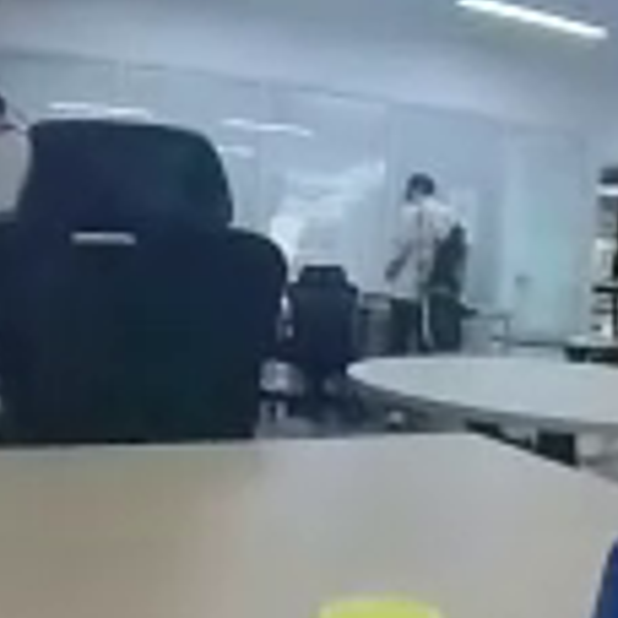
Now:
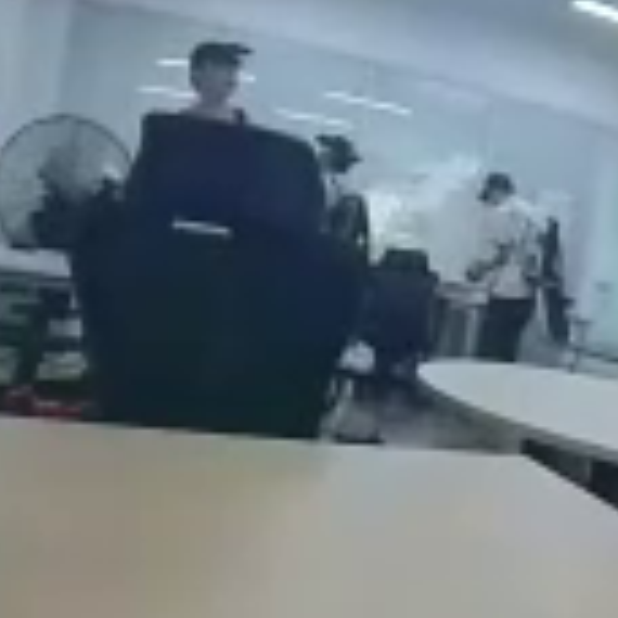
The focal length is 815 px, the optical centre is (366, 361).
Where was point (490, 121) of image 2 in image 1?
[390, 130]
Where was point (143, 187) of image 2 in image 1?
[37, 203]
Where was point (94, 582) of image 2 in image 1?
[0, 602]
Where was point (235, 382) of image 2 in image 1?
[158, 405]
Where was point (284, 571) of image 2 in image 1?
[218, 568]
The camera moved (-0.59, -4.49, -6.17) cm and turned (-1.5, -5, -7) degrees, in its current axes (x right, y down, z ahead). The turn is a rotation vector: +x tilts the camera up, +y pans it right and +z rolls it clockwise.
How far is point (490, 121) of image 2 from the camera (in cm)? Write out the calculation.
In image 1: (390, 130)
Lens distortion: too large to triangulate
Depth by eye ≈ 569.5 cm
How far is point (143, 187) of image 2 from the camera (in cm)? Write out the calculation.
In image 1: (37, 203)
Lens distortion: too large to triangulate
Depth by eye ≈ 126.5 cm
